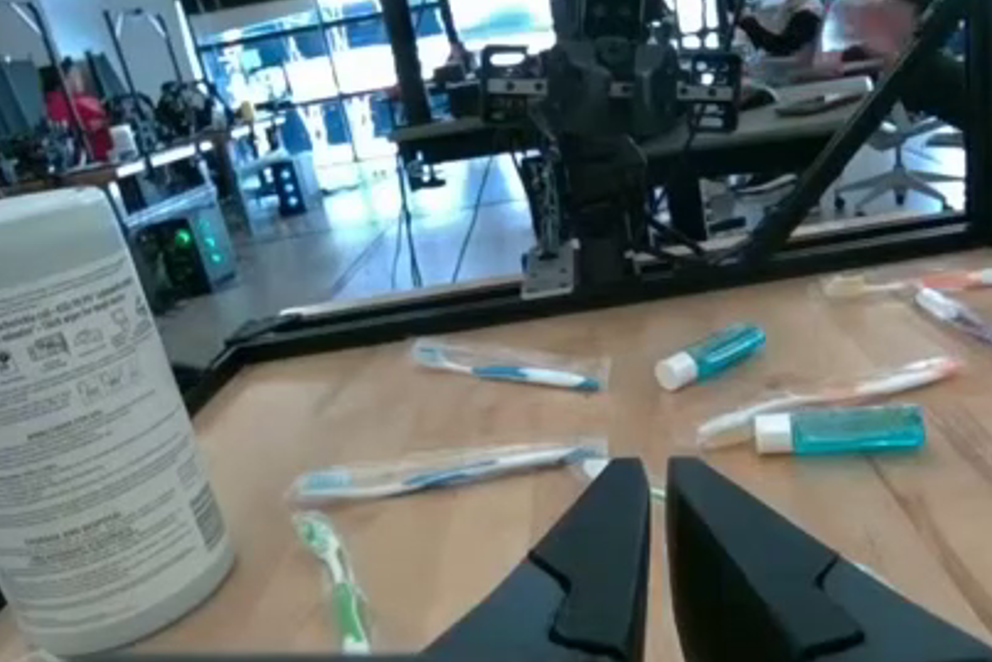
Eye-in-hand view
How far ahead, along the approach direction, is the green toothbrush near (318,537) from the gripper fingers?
Close to 28 cm.
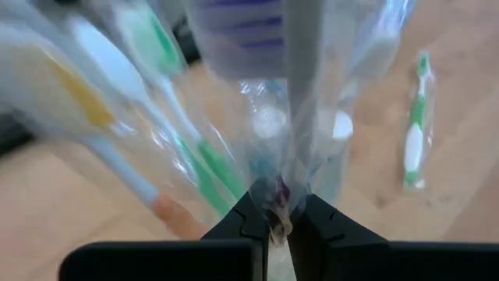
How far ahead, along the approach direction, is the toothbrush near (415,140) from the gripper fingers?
Close to 13 cm.
